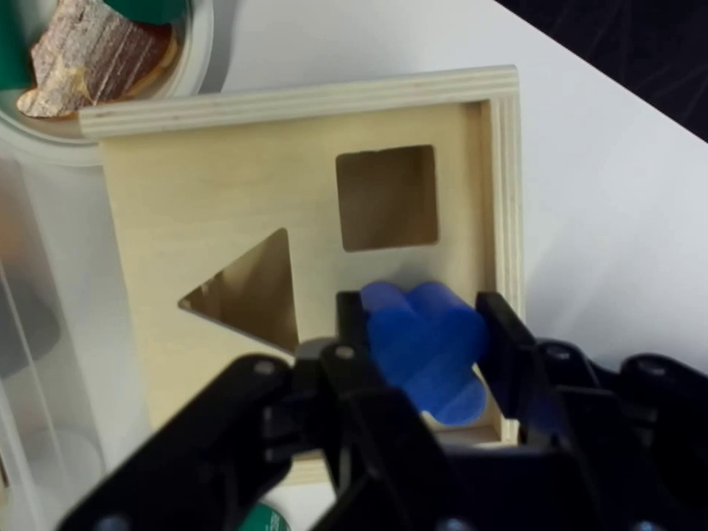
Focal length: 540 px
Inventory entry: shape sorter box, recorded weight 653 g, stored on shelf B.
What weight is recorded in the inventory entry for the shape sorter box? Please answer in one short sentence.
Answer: The recorded weight is 653 g.
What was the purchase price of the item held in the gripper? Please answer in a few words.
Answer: The photo cannot show this.
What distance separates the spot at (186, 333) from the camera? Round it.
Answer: The spot at (186, 333) has a depth from the camera of 19 cm.
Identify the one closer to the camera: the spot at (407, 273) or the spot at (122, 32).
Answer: Comparing how far the spot at (407, 273) and the spot at (122, 32) are from the camera, the nearer is the spot at (407, 273).
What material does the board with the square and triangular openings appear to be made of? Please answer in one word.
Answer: Wood
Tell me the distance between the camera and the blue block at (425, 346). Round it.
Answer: Measured from the camera, the blue block at (425, 346) is 16 cm away.
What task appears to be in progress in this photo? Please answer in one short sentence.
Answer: A gripper appears to be fitting a blue piece into a shape-sorting toy.
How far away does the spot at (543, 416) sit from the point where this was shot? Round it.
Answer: The spot at (543, 416) lies at roughly 11 cm from the camera.
